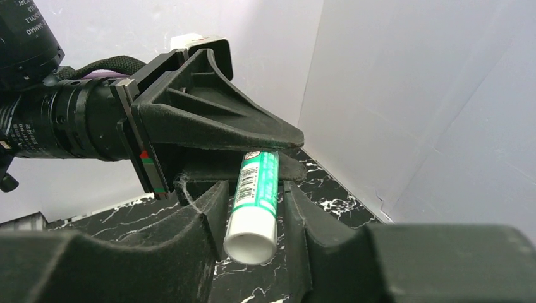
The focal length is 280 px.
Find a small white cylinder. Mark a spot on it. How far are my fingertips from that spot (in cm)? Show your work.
Where the fingertips would meet: at (253, 186), depth ≈ 14.9 cm
Small white cylinder: at (250, 242), depth ≈ 10.0 cm
Forward = object depth - fingertip depth = 10.0 - 14.9 = -4.9 cm
Right of the fingertips ≈ 0.1 cm
Down from the fingertips ≈ 1.5 cm
Total distance = sqrt(forward^2 + right^2 + down^2) = sqrt((-4.9)^2 + 0.1^2 + 1.5^2) = 5.1 cm
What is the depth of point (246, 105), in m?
0.166
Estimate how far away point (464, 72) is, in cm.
51.0
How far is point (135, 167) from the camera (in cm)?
16.1
